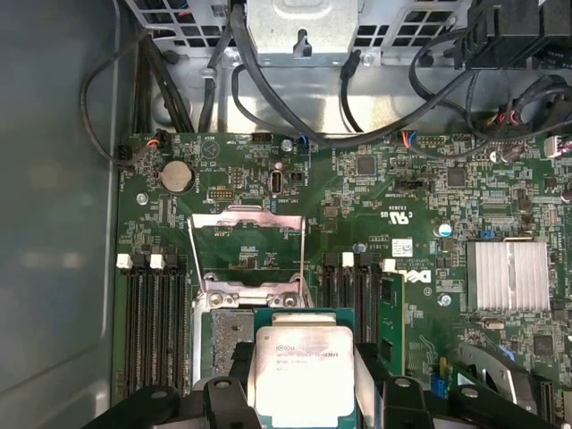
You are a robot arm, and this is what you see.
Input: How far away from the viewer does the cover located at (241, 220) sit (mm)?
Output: 229 mm
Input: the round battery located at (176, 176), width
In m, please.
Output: 0.02 m
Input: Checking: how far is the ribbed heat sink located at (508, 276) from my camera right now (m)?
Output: 0.21 m
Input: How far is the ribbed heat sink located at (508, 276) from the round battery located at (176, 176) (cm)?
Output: 21 cm
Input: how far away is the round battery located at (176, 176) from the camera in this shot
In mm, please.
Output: 227 mm
